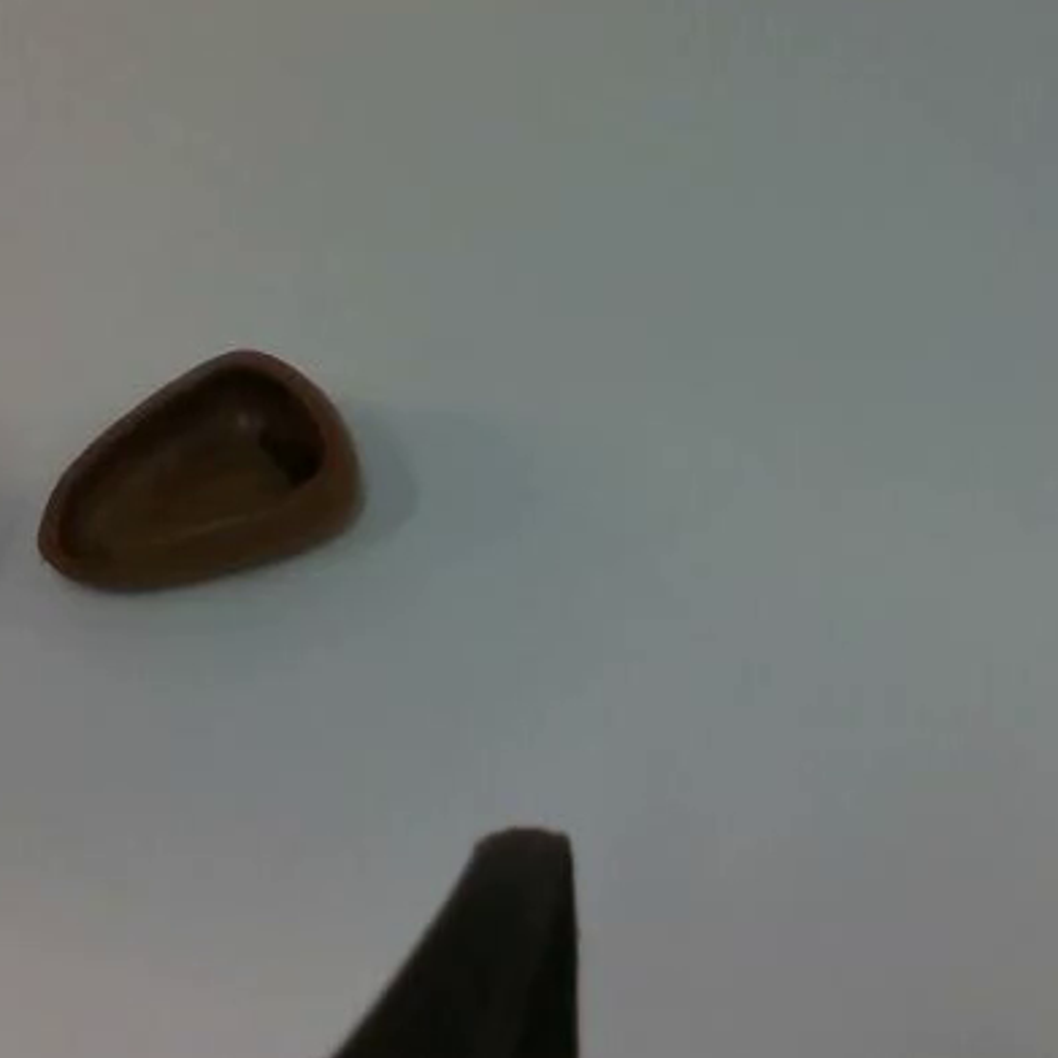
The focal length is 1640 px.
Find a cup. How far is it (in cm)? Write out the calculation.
Location: (201, 474)
Edges: (39, 550), (342, 420)
Size in the image = √((342 - 39)² + (550 - 420)²) = 330 px
Actual size ≈ 9.5 cm
Distance from the camera = focal length × actual size / size in the image = 1640 × 9.5 / 330 = 47.2 cm
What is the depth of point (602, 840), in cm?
43.6
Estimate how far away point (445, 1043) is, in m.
0.088
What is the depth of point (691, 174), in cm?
61.8
